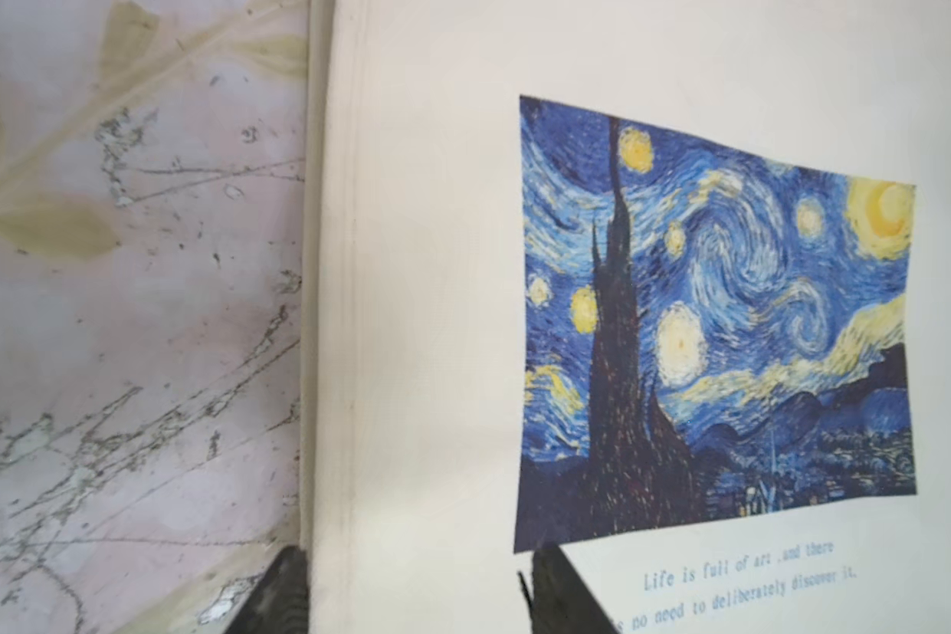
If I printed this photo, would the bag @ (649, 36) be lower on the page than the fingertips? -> no
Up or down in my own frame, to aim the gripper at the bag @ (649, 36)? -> up
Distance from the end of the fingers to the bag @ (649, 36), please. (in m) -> 0.200
